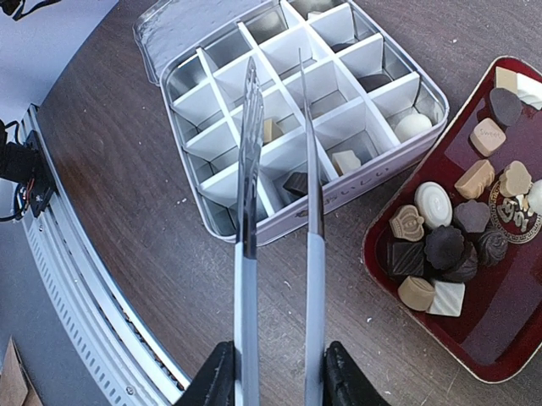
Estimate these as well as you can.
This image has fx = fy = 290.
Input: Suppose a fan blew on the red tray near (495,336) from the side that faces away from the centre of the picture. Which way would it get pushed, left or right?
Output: left
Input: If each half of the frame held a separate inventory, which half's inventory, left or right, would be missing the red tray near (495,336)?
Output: left
